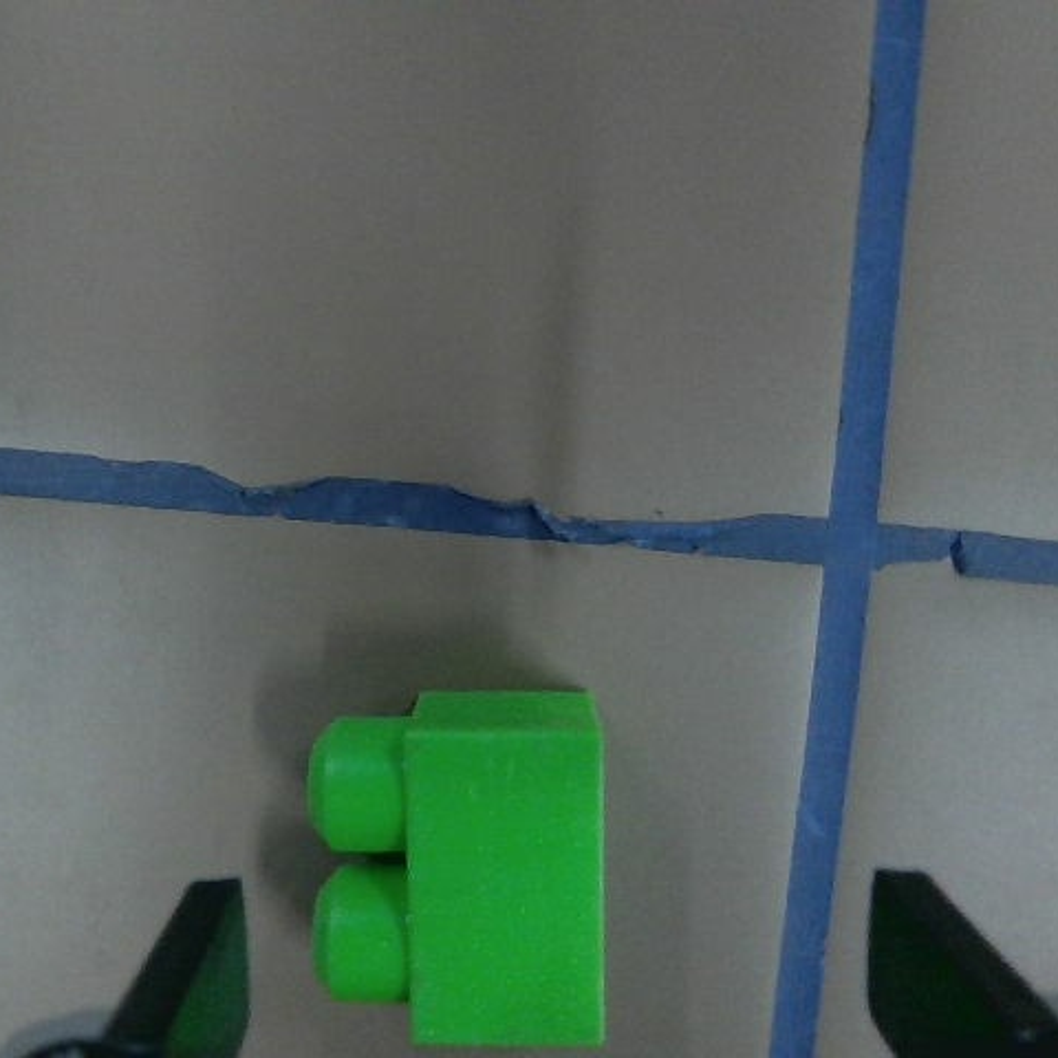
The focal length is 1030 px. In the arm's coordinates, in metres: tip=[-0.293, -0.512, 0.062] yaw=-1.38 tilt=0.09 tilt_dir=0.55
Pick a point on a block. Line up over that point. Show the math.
Block: at (479, 926)
Going straight down, the gripper lands at: (545, 833)
Gap right in the image ≈ -0.013 m
Gap up in the image ≈ -0.018 m
Image right, in the arm's axes = (cos(yaw), sin(yaw)) = (cos(-1.38), sin(-1.38)) = (0.190, -0.982)
Image up, in the arm's axes = (-sin(yaw), cos(yaw)) = (0.982, 0.190)
Move = gap right × image right + gap up × image up = -0.013 × (0.190, -0.982) + (-0.018) × (0.982, 0.190) = (-0.020, 0.009) m
New position = tip + move = (-0.293, -0.512) + (-0.020, 0.009) = (-0.313, -0.503) m
Distance to move = √((-0.020)² + 0.009²) = 0.022 m
Already lined up (within 0.02 m)? 0.022 ≥ 0.02, so no
